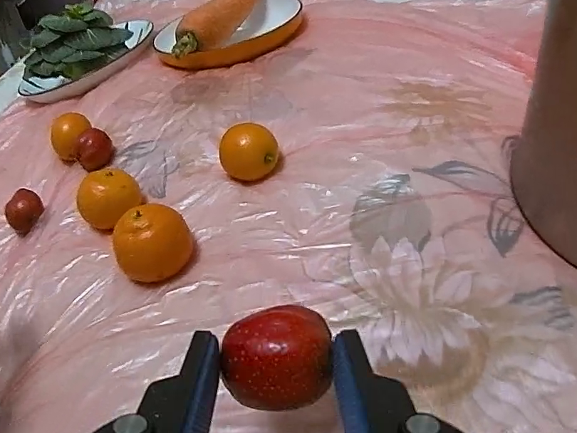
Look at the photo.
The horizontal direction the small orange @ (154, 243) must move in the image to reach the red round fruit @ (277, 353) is right.
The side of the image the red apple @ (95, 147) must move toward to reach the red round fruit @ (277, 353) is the right.
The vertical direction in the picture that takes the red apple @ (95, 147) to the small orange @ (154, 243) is down.
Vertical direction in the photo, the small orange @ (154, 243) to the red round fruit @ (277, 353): down.
